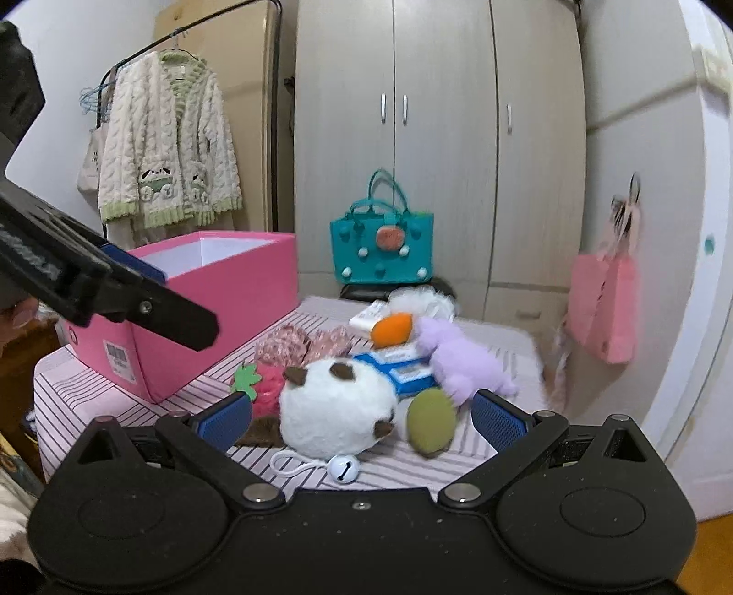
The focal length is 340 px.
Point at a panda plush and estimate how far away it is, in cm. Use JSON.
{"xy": [336, 414], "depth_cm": 20.7}
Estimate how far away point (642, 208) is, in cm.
62.4
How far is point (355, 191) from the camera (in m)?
1.110
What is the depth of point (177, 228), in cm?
109.1
